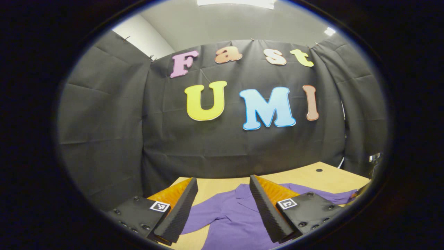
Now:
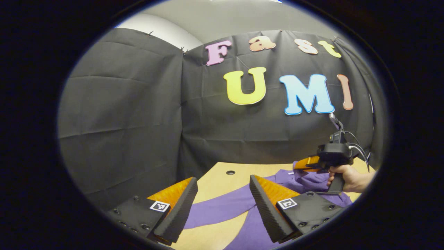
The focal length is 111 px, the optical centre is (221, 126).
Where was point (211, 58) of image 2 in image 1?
[175, 69]
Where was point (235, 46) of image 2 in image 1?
[201, 57]
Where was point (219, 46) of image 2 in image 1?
[185, 57]
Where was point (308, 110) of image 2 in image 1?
[267, 125]
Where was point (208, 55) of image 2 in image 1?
[173, 66]
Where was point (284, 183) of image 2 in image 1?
[245, 197]
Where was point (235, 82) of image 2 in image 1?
[195, 96]
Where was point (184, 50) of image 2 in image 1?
[153, 58]
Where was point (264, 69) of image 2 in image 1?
[225, 83]
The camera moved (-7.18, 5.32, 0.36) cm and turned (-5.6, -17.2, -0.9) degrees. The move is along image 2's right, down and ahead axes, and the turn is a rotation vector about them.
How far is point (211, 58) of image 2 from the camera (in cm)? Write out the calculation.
In image 1: (175, 69)
Lens distortion: too large to triangulate
Estimated depth: about 103.6 cm
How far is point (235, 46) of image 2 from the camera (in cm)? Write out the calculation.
In image 1: (201, 57)
Lens distortion: too large to triangulate
Estimated depth: about 89.9 cm
